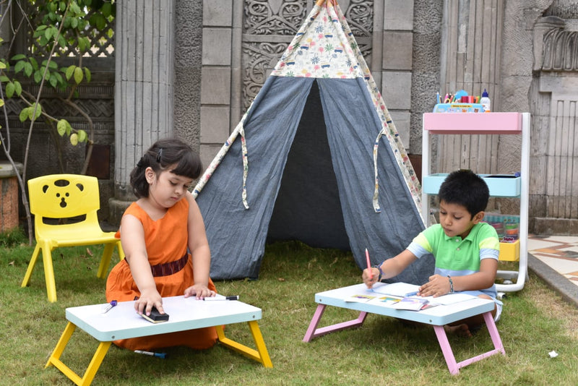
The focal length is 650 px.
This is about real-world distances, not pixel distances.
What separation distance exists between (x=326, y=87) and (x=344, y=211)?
82 cm

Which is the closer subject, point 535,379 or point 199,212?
point 535,379

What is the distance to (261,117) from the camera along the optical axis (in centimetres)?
427

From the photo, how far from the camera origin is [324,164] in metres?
4.88

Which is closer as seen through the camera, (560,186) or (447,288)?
(447,288)

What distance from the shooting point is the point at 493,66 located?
6.12 metres

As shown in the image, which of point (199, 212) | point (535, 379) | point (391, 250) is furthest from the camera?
point (391, 250)

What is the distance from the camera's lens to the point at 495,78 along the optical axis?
20.2 feet

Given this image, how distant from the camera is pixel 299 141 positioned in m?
4.79

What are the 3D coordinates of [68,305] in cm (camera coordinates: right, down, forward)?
(-123, 63, 364)

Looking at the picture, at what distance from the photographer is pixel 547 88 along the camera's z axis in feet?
21.0

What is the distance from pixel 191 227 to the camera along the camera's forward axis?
3.04 meters

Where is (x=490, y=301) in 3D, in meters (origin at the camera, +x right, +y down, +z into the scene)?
(0.88, 0.47, 2.84)

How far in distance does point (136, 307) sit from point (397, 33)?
4.52m

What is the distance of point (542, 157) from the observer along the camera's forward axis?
21.3 ft

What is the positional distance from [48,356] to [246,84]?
406 cm

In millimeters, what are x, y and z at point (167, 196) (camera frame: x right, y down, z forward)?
(-527, 17, 2826)

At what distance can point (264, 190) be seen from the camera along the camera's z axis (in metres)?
4.28

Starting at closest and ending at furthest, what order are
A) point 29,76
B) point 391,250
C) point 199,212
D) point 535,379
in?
1. point 535,379
2. point 199,212
3. point 391,250
4. point 29,76

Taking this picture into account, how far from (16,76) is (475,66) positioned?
14.4 ft

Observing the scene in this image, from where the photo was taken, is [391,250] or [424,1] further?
[424,1]

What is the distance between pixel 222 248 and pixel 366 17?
3082mm

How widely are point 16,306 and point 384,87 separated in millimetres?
3972
